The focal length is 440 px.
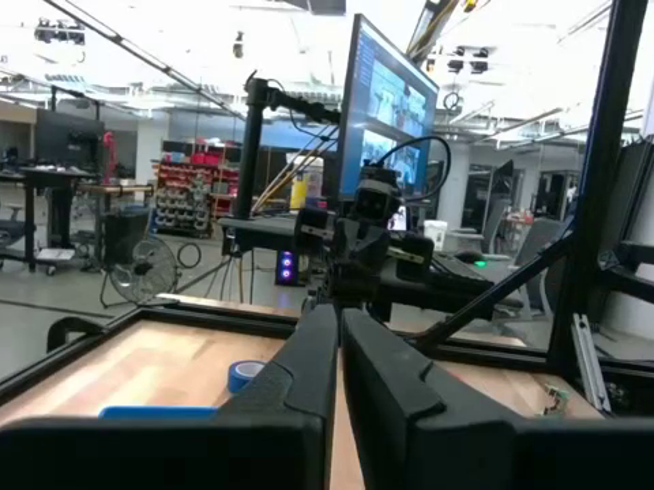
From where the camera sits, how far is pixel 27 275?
9.477 ft

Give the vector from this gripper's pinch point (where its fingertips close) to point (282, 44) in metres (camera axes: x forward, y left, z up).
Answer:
(4.243, 0.448, 2.012)

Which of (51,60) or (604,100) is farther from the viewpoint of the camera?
(51,60)

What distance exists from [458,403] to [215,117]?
17.016ft

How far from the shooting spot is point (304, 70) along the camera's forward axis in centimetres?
440.6

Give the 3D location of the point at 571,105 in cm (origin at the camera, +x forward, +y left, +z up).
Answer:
(427.8, -228.7, 131.1)

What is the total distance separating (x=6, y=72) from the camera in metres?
4.809

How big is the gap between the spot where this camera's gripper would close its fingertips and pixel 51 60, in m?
5.978

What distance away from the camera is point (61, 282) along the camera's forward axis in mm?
2846

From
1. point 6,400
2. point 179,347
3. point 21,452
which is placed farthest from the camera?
point 179,347

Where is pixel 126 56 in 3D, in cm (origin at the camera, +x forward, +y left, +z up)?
(475.9, 224.0, 210.2)

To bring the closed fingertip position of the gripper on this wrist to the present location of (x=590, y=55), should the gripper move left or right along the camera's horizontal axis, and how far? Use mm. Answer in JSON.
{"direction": "right", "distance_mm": 2389}

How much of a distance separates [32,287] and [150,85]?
2.998 metres

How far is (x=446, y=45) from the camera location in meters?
4.198

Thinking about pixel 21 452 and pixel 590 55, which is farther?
pixel 590 55

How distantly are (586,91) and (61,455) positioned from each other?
505.1 centimetres

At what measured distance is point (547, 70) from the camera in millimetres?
4250

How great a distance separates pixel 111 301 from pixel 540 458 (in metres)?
3.110

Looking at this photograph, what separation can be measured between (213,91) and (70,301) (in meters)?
2.933

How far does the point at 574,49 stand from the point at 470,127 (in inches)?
43.95

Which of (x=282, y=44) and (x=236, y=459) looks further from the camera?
(x=282, y=44)

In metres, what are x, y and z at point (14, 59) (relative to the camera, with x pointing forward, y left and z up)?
(4.755, 3.555, 2.117)

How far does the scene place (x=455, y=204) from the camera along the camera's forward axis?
3982 mm

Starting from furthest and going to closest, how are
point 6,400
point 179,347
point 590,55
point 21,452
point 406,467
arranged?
1. point 590,55
2. point 179,347
3. point 6,400
4. point 406,467
5. point 21,452

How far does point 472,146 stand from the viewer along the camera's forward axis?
432.0cm

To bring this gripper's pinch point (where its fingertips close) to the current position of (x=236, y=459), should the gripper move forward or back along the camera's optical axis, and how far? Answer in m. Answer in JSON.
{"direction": "back", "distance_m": 0.074}

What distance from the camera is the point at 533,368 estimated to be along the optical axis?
54.4 cm
